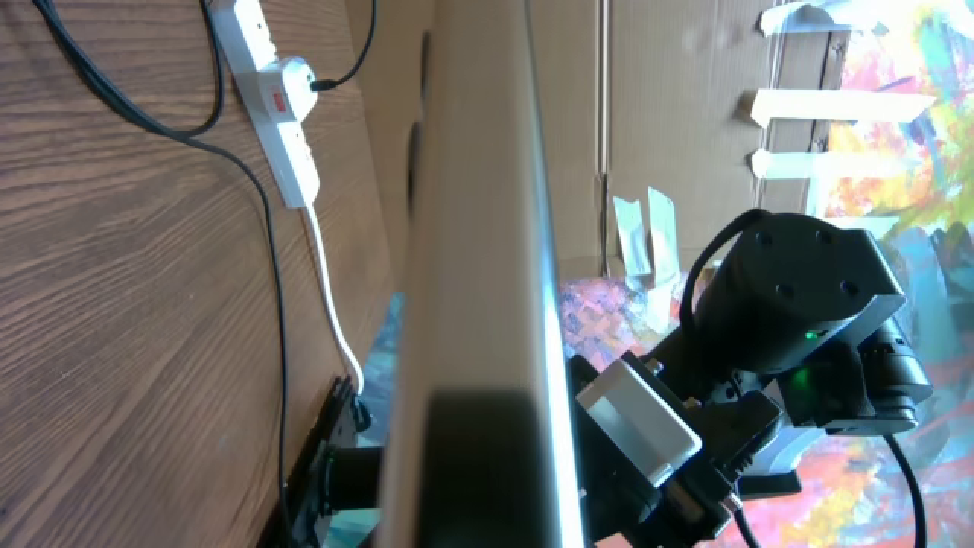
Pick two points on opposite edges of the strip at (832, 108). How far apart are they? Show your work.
True size ≈ 32.9 cm
Edge pixels: (752, 107), (923, 110)
Size in pixels = √((923 − 752)² + (110 − 107)²) = 171 px
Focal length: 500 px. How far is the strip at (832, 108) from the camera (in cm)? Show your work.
Depth = focal length × true size ÷ size in pixels = 500 × 32.9 ÷ 171 = 96.2 cm
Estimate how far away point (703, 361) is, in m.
0.260
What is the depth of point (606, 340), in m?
1.126
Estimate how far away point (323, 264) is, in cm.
60.7
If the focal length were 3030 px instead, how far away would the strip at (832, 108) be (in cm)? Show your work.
Depth = focal length × true size ÷ size in pixels = 3030 × 32.9 ÷ 171 = 583.0 cm
